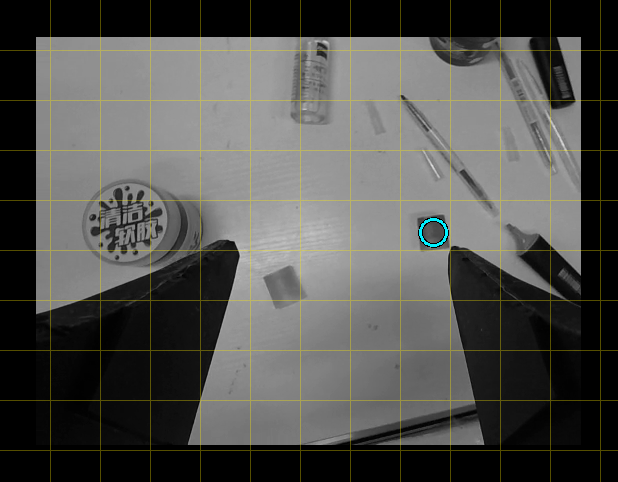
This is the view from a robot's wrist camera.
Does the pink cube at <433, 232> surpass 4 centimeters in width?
Nope

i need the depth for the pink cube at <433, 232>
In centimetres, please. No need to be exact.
The distance from the camera to the pink cube at <433, 232> is 36 centimeters.

